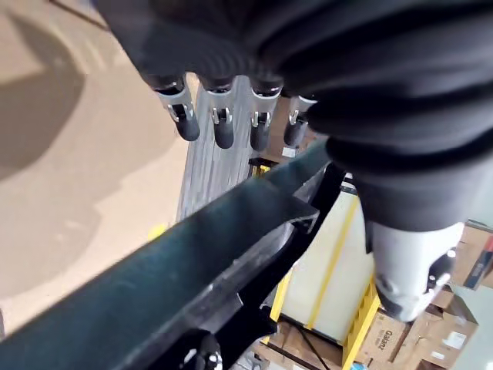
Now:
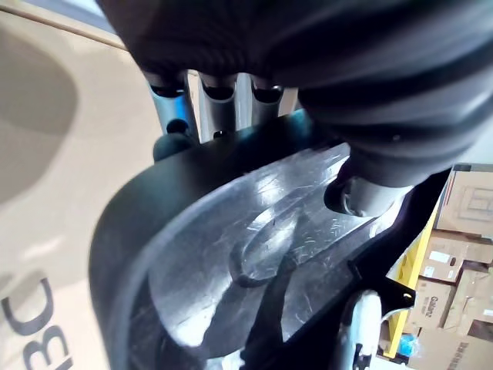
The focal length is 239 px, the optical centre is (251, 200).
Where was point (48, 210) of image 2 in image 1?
[13, 192]
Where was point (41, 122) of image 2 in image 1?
[24, 104]
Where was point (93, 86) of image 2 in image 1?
[88, 76]
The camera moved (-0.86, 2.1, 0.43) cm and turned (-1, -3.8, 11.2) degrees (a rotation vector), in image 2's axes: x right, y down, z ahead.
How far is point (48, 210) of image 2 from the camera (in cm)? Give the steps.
In image 1: (13, 192)
Lens distortion: small
Without the rotation = (13, 192) rotated by (1, 3.8, -11.2) degrees = (45, 231)
Disparity in y = 231 − 210 = 21 px
Pixels from centre = 231 − 200 = 31 px
Depth = (focal length × move down − pixels from centre × move ahead) / disparity = (239 × 2.1 − 31 × 0.43) / 21 = (501.9 − 13.33) / 21 = 488.57 / 21 = 23.3 cm
